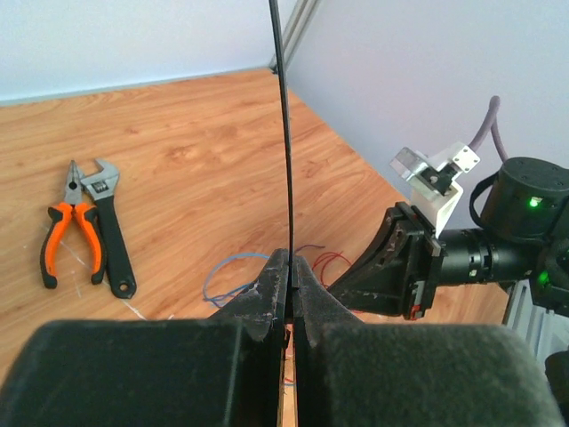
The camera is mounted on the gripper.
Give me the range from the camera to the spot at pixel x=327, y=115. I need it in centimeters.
84 centimeters.

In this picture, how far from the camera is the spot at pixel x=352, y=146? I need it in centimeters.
83 centimeters.

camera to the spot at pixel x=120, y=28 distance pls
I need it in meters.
0.50 meters.

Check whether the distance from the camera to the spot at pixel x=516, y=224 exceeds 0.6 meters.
Nope.

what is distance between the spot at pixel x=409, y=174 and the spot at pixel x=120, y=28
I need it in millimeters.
472 millimeters.

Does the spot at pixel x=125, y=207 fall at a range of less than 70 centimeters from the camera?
Yep.

